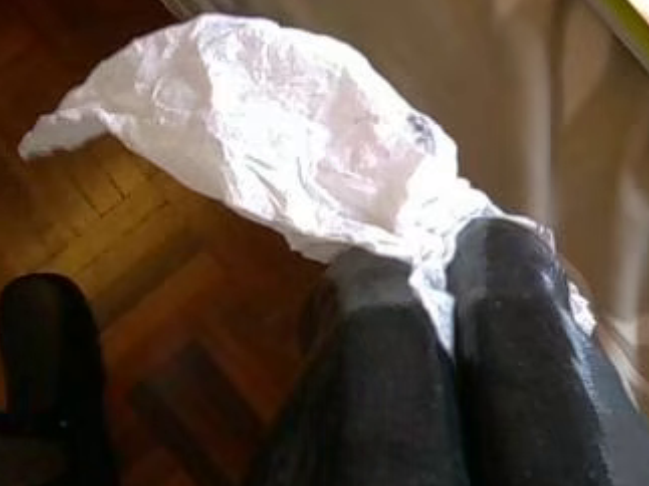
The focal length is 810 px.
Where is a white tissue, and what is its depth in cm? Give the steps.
Location: (272, 119)
Endpoints: (101, 63), (462, 226)
Apparent size = √((462 - 101)² + (226 - 63)²) = 396 px
Actual size ≈ 5.0 cm
Depth = focal length · actual size / apparent size = 810 · 5.0 / 396 = 10.2 cm
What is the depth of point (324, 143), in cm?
9.8
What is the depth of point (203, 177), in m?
0.094
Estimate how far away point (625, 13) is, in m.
0.220
